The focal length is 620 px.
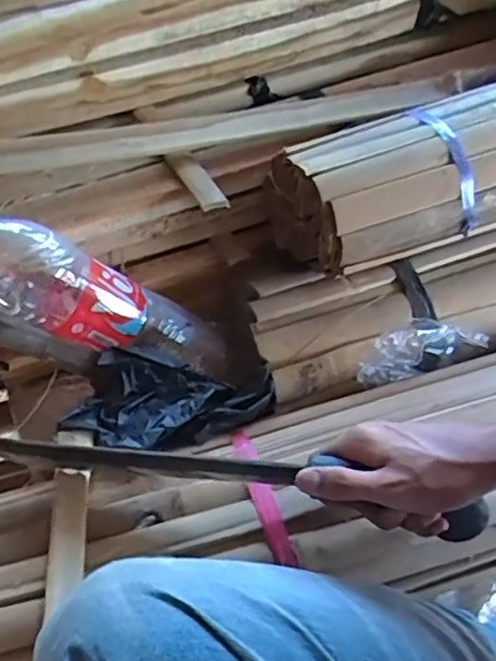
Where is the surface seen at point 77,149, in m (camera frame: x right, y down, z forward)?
(-0.166, -0.174, 0.604)

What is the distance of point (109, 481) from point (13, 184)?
33.6cm

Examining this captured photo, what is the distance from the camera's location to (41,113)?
666 mm

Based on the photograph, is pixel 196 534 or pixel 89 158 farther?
pixel 89 158

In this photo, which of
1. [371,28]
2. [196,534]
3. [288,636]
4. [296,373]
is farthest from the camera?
[371,28]

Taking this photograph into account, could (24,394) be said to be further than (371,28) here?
No

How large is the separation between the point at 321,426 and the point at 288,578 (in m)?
0.166

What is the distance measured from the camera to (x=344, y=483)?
418 mm

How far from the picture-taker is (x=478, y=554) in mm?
509

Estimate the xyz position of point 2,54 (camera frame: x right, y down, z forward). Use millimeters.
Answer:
(-241, -269, 615)

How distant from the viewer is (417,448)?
1.370ft

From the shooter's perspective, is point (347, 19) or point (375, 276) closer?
point (375, 276)

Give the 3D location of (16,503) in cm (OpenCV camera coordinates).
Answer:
(-19.6, 14.6, 50.4)

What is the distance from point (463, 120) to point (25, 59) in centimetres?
43.3

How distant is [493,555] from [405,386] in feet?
0.534

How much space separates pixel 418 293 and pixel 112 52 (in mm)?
403

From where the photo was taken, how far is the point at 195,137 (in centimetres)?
66.0

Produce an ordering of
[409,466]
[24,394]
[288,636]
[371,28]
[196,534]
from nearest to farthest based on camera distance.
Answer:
[288,636], [409,466], [196,534], [24,394], [371,28]

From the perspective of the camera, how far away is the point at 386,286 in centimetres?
64.8

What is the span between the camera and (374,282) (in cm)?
64.0

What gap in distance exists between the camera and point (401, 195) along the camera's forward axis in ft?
1.909

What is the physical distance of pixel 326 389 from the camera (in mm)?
609

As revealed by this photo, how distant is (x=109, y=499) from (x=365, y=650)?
23.4cm
